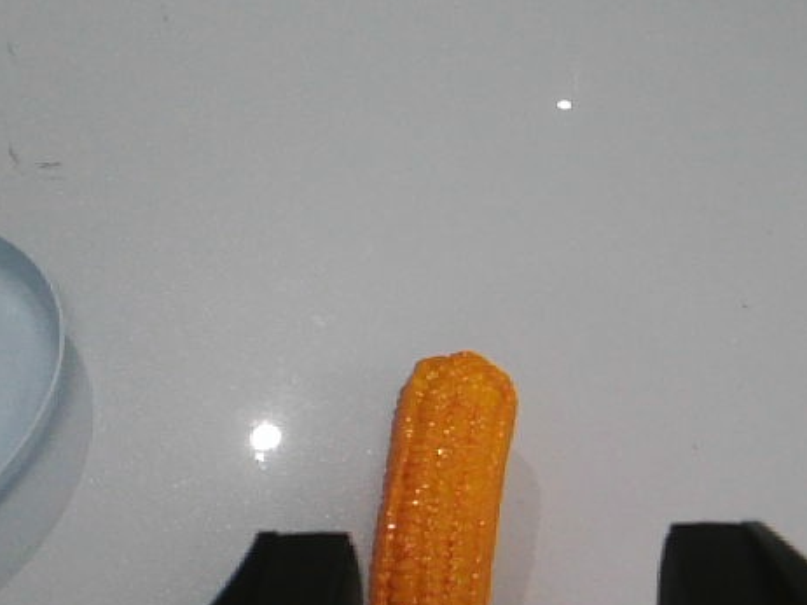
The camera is 30.3 cm above the table.
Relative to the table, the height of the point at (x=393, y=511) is 3.5 cm.
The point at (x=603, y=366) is 0.0 cm above the table.
